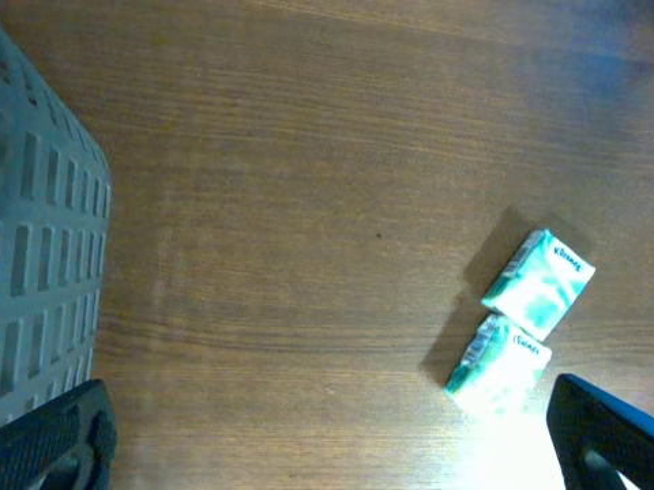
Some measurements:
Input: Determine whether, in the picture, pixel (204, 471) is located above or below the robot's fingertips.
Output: below
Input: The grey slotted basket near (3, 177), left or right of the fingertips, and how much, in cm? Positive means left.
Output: +11.1
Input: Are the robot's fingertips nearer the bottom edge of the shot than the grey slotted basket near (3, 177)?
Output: yes
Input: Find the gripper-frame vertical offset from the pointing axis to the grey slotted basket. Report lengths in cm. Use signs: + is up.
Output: +2.8
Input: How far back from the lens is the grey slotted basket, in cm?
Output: 14.8
